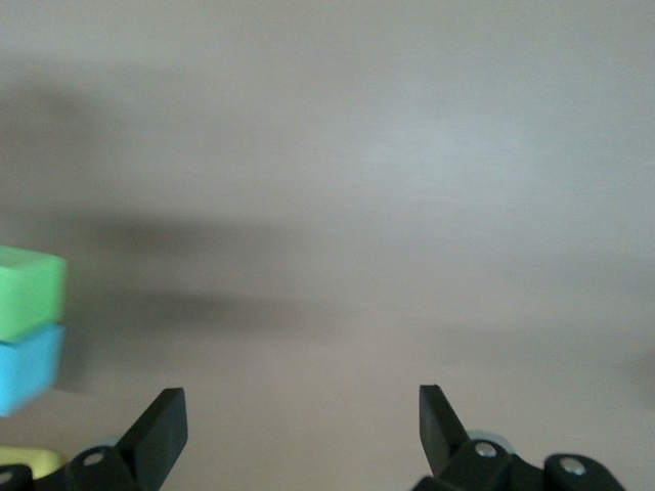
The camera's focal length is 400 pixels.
<question>image from the wrist: is it up or down to get on the green block @ (33, 276)
[a] down
[b] up</question>
<answer>[b]</answer>
<question>Would a 9 cm advance of the TCP along its approach vector fall short of the blue block @ (31, 358)?
[a] Yes
[b] No</question>
<answer>[a]</answer>
<question>The green block @ (33, 276) is to the right of the end effector, true?
[a] Yes
[b] No</question>
<answer>[b]</answer>
